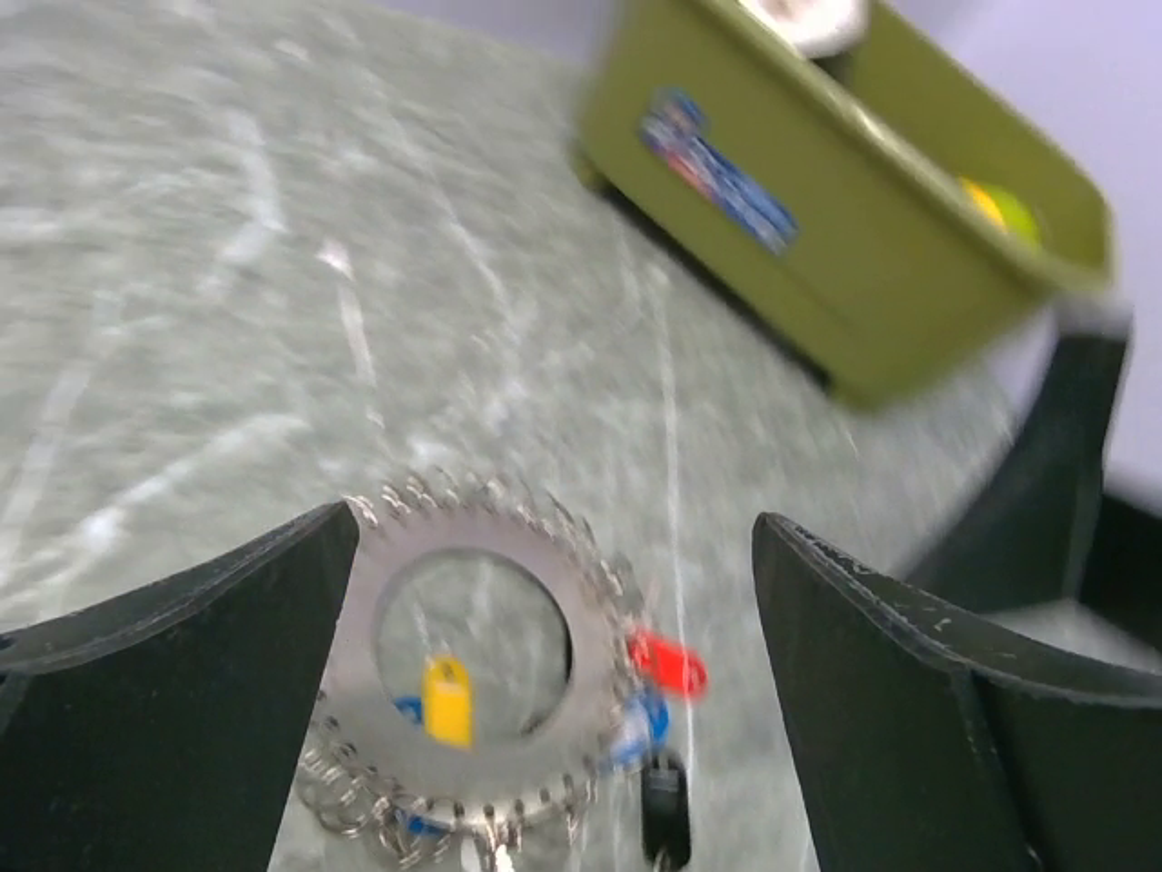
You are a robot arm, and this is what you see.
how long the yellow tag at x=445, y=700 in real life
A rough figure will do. 3 cm.
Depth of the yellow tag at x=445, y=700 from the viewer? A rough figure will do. 28 cm.
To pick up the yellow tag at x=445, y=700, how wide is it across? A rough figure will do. 2 cm.
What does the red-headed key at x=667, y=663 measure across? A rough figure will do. 2 cm.
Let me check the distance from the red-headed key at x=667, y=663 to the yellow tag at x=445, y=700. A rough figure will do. 11 cm.
